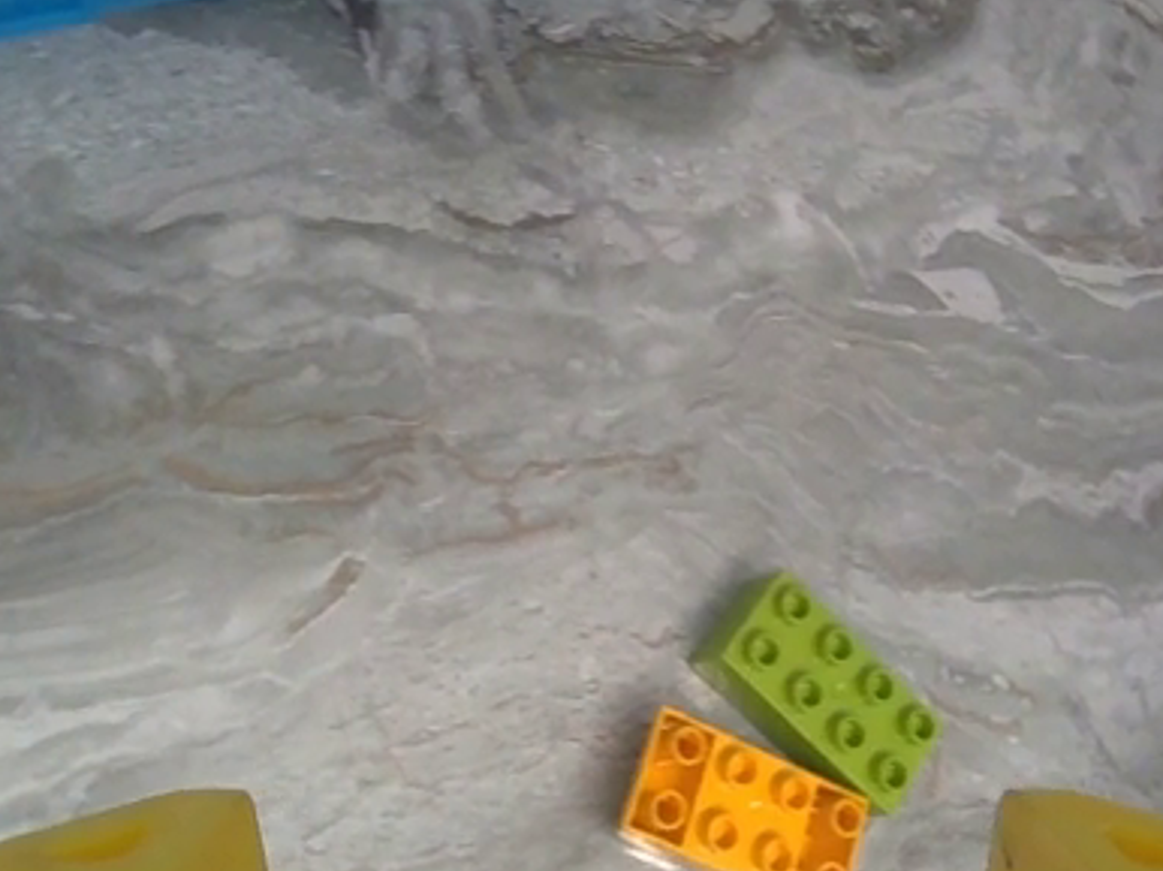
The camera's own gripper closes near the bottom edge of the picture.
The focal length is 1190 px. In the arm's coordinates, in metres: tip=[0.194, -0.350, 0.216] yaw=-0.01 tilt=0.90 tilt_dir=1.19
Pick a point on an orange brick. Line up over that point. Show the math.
Orange brick: pixel (718, 803)
Spot straight below the gripper: (251, 867)
Error right in the image ≈ 0.108 m
Error up in the image ≈ 0.016 m
Image right, in the arm's axes = (cos(yaw), sin(yaw)) = (cos(-0.01), sin(-0.01)) = (1.000, -0.010)
Image up, in the arm's axes = (-sin(yaw), cos(yaw)) = (0.010, 1.000)
Move = error right * image right + error up * image up = 0.108 * (1.000, -0.010) + 0.016 * (0.010, 1.000) = (0.108, 0.015) m
New position = tip + move = (0.194, -0.350) + (0.108, 0.015) = (0.302, -0.335) m
Distance to move = sqrt(0.108^2 + 0.015^2) = 0.109 m
Lined up to begin with (within 0.02 m)? 0.109 >= 0.02, so no
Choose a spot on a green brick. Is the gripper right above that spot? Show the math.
Green brick: pixel (796, 673)
Spot straight below the gripper: (251, 867)
Error right in the image ≈ 0.130 m
Error up in the image ≈ 0.048 m
Image right, in the arm's axes = (cos(yaw), sin(yaw)) = (cos(-0.01), sin(-0.01)) = (1.000, -0.010)
Image up, in the arm's axes = (-sin(yaw), cos(yaw)) = (0.010, 1.000)
Move = error right * image right + error up * image up = 0.130 * (1.000, -0.010) + 0.048 * (0.010, 1.000) = (0.130, 0.047) m
New position = tip + move = (0.194, -0.350) + (0.130, 0.047) = (0.324, -0.303) m
Distance to move = sqrt(0.130^2 + 0.047^2) = 0.138 m
Lined up (within 0.02 m)? 0.138 >= 0.02, so no
